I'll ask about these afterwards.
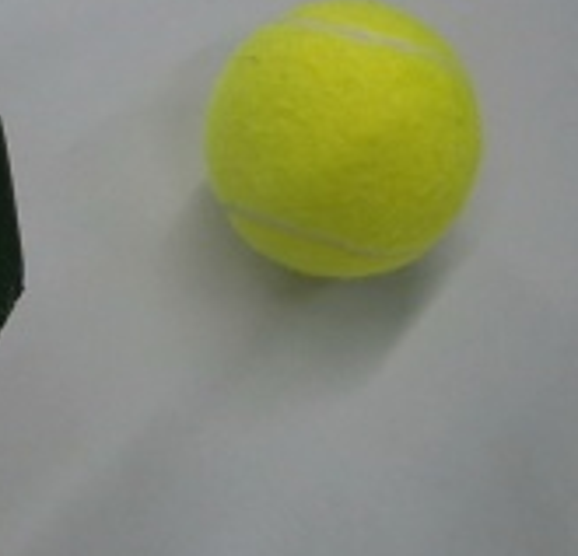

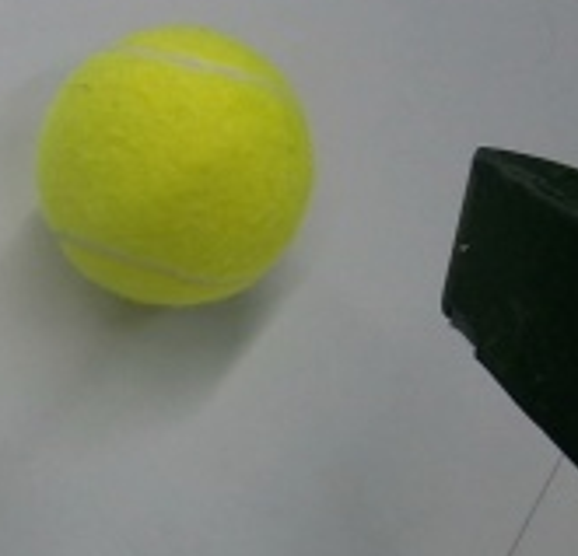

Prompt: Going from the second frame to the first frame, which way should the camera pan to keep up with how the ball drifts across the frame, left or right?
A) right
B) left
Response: A

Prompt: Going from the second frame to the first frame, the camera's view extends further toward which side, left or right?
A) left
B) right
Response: A

